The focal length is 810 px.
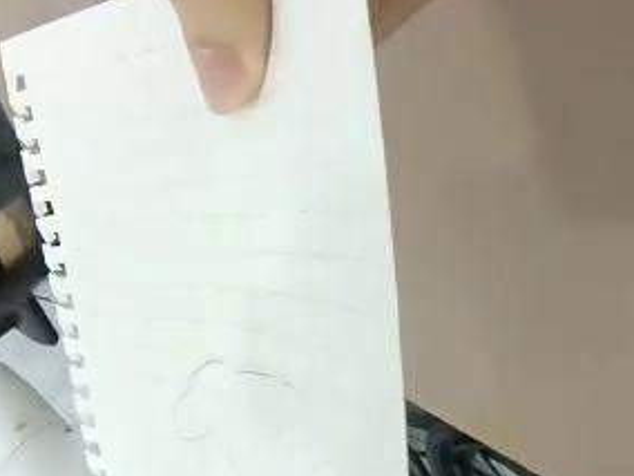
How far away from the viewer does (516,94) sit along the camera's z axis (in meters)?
0.335

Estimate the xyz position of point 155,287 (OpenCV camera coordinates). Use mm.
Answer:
(-38, 11, 190)

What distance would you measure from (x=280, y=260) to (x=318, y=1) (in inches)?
2.04

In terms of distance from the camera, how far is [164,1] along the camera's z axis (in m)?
0.174

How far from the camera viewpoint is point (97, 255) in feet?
0.663

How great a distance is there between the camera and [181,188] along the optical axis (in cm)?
18.0

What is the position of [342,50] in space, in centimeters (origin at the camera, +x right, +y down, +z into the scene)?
(0.4, -3.4, 14.4)

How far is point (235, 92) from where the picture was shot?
160mm

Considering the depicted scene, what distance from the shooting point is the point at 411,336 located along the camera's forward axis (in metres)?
0.513

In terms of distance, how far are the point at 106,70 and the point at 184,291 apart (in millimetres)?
56

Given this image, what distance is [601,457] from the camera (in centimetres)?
43.8

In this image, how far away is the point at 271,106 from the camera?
0.160 metres

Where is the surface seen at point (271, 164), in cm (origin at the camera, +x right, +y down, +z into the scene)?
(-0.9, -1.5, 16.2)

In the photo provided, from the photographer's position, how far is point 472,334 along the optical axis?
0.463 metres

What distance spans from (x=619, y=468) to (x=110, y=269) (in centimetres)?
34.4

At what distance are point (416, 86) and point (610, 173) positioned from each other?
101mm
